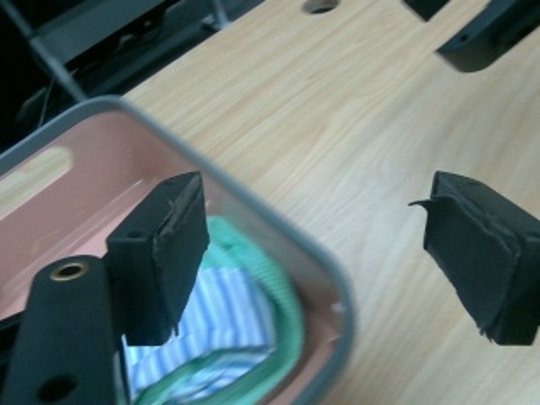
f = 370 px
| the point at (324, 277) camera distance | 18 centimetres |
| closer: the point at (169, 297) or the point at (12, 63) | the point at (169, 297) |
| far object the point at (512, 162) vs the point at (456, 105) | the point at (456, 105) |
| the point at (348, 199) depth | 28 centimetres |
| depth reading for the point at (363, 247) | 25 centimetres |
| Distance (the point at (512, 162), the point at (456, 105)) | 8 centimetres |
